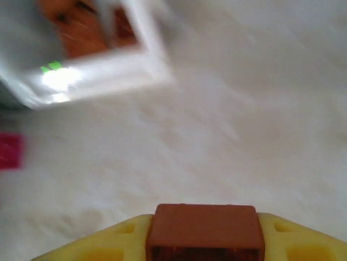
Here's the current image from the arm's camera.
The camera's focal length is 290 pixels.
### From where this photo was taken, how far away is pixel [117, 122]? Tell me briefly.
The depth is 24.4 centimetres.

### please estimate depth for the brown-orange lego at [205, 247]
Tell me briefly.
About 7.1 centimetres.

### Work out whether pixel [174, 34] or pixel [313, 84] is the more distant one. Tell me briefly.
Probably pixel [174, 34].

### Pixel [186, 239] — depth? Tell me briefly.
7.3 centimetres from the camera.

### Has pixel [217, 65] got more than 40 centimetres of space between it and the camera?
no

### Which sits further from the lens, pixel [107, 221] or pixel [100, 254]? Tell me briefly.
It's pixel [107, 221].

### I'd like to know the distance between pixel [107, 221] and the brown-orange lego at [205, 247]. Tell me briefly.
Roughly 18.7 centimetres in a straight line.

